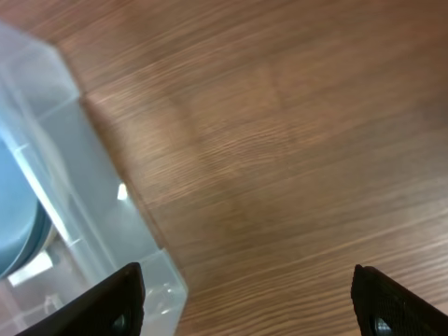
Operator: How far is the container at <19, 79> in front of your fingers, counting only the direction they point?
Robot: Around 18.9 cm.
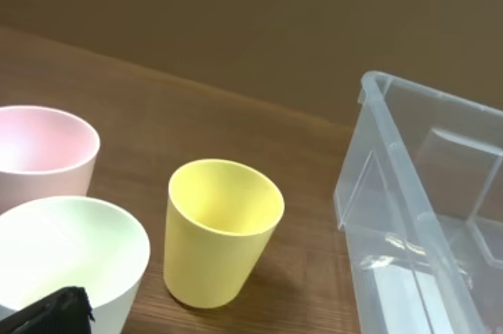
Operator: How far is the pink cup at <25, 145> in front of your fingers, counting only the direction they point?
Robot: Around 20.6 cm.
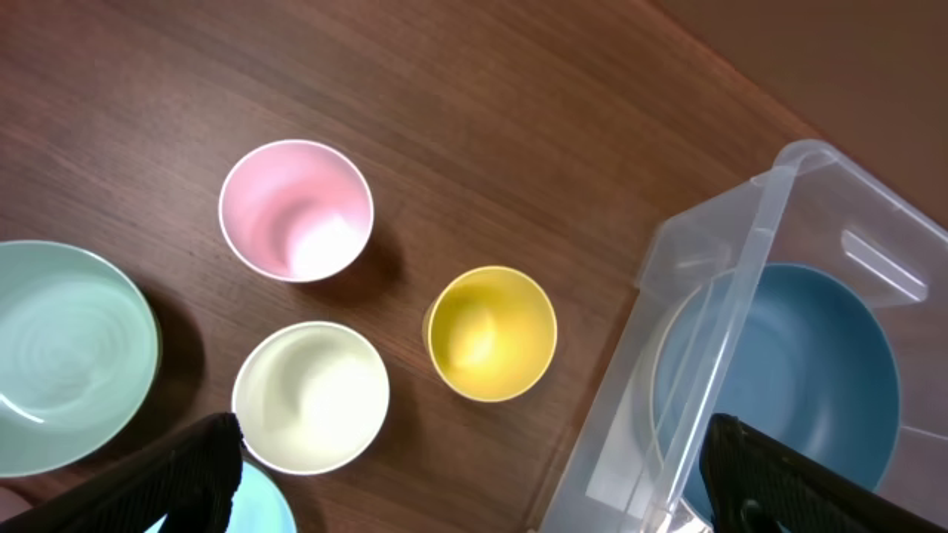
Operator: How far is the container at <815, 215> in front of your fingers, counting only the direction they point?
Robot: Around 24.0 cm.
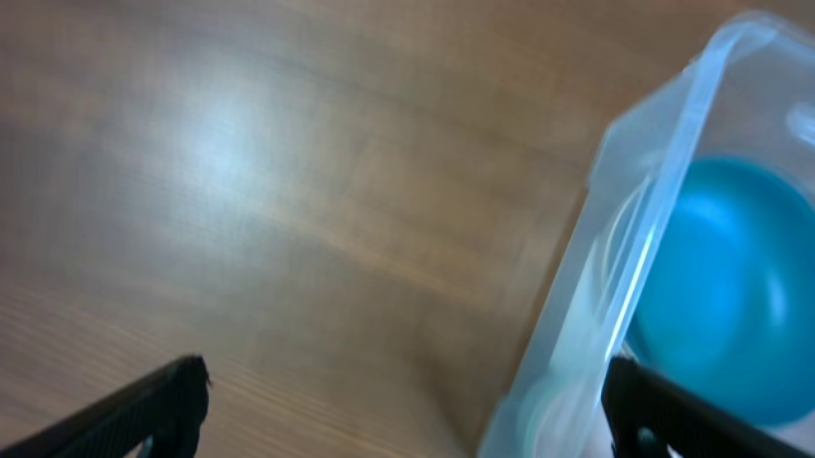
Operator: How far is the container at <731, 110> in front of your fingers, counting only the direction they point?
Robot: Around 24.9 cm.
